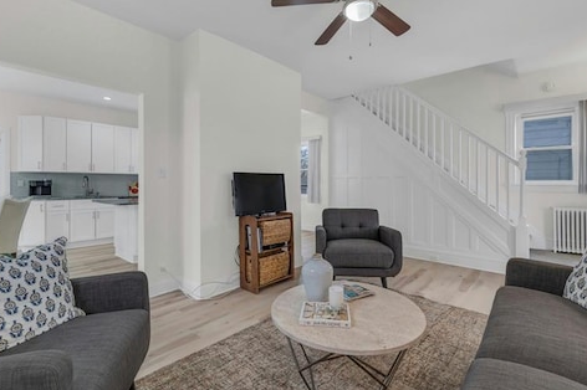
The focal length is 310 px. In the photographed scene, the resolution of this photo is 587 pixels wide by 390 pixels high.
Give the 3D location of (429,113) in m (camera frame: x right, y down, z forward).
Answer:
(2.12, -1.27, 4.62)

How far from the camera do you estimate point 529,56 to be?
3561mm

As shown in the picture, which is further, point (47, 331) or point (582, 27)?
point (582, 27)

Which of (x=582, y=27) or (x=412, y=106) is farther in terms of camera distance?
(x=412, y=106)

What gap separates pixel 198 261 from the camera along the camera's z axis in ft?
9.88

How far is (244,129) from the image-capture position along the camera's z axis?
10.9ft

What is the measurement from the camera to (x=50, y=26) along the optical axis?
239cm

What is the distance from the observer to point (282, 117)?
379cm

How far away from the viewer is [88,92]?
4809mm

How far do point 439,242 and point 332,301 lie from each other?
3.06 m

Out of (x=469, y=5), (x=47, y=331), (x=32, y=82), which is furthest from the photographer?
(x=32, y=82)

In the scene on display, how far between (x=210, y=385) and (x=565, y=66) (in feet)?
18.4

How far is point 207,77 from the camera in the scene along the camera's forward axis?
9.73 feet

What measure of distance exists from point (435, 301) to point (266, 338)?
1.62 meters

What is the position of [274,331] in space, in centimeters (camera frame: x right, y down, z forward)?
(-14, 101, 231)

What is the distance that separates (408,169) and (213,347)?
3530mm

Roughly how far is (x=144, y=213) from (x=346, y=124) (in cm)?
349

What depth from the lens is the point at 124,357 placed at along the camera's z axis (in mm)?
1285

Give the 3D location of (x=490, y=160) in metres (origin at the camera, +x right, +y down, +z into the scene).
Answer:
(3.16, -0.56, 4.78)

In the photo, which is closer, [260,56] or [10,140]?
[260,56]

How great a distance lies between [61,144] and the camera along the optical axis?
17.0ft

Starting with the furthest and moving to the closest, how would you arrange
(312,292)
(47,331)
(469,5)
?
(469,5) > (312,292) > (47,331)

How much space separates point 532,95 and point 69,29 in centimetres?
575
